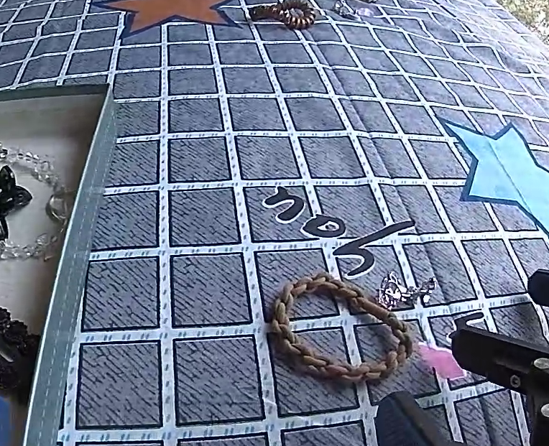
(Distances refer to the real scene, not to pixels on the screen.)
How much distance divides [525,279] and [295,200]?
14.2 centimetres

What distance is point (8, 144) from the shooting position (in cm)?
23.4

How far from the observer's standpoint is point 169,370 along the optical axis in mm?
166

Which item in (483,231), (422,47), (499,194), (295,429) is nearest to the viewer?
(295,429)

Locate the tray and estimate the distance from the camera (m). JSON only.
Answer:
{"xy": [73, 235], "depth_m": 0.166}

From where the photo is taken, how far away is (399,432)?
0.317 feet

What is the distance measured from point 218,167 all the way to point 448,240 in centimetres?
13.5

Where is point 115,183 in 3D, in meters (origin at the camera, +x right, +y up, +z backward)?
(-0.085, 0.022, -0.229)

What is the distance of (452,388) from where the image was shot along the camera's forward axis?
17.8 centimetres

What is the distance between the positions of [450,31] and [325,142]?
0.961 feet

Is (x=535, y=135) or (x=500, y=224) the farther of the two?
(x=535, y=135)

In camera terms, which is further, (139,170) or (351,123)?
(351,123)

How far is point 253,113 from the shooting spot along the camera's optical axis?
0.284 metres

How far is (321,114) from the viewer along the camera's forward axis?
293mm

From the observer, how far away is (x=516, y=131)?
33.3cm

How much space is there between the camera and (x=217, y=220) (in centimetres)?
22.1

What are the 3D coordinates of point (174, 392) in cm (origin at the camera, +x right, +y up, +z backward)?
(-3.8, -6.6, -16.1)

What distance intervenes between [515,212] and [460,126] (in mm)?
87
